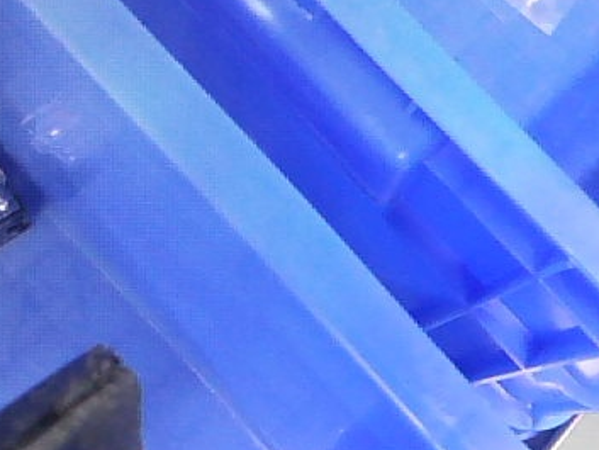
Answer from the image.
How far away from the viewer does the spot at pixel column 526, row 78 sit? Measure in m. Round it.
0.38 metres

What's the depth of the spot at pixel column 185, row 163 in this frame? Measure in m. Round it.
0.18 metres

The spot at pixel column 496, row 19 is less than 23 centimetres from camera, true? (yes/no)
no

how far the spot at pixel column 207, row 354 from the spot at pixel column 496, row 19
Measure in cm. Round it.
21 centimetres

